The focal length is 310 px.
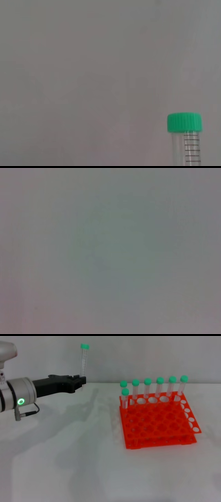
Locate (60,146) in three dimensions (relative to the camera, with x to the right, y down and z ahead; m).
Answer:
(-0.059, 0.074, 0.362)

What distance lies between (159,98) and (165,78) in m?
0.03

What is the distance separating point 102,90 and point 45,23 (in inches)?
4.14

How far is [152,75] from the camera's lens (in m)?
0.40

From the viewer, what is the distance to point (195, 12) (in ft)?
1.27

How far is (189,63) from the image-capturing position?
1.355 feet

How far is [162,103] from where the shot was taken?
41.7 cm

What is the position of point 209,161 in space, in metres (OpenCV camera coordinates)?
(0.172, 0.137, 0.531)

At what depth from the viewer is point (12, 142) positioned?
329mm

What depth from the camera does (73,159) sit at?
14.94 inches

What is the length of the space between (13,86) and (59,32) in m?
0.07

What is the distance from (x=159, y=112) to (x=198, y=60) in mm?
88

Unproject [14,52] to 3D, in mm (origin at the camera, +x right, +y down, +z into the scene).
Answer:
(-92, -29, 301)

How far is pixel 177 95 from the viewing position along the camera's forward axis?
1.391 ft

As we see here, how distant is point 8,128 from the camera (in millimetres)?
322

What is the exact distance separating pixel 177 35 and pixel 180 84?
6.7 centimetres

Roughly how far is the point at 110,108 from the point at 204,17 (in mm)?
166

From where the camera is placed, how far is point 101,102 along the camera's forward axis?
373 mm
